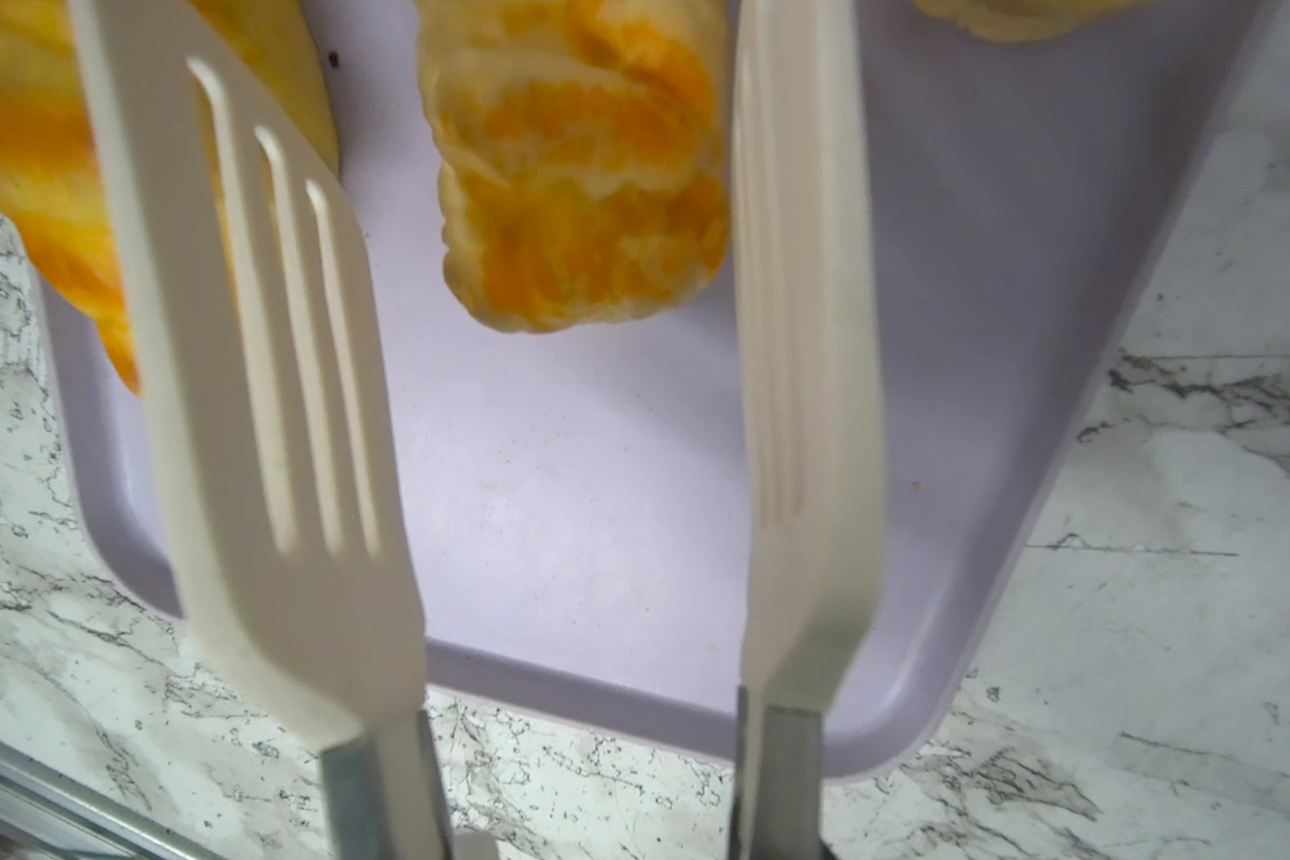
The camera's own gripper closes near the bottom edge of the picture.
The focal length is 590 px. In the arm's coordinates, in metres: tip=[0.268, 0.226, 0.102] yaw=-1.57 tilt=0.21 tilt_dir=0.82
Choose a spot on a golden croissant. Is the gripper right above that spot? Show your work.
Golden croissant: pixel (18, 124)
Where the gripper would land: (634, 576)
Gap right in the image ≈ -0.113 m
Gap up in the image ≈ 0.104 m
Image right, in the arm's axes = (cos(yaw), sin(yaw)) = (cos(-1.57), sin(-1.57)) = (0.001, -1.000)
Image up, in the arm's axes = (-sin(yaw), cos(yaw)) = (1.000, 0.001)
Move = gap right × image right + gap up × image up = -0.113 × (0.001, -1.000) + 0.104 × (1.000, 0.001) = (0.104, 0.113) m
New position = tip + move = (0.268, 0.226) + (0.104, 0.113) = (0.372, 0.339) m
Distance to move = √(0.104² + 0.113²) = 0.154 m
Lined up (within 0.02 m)? 0.154 ≥ 0.02, so no
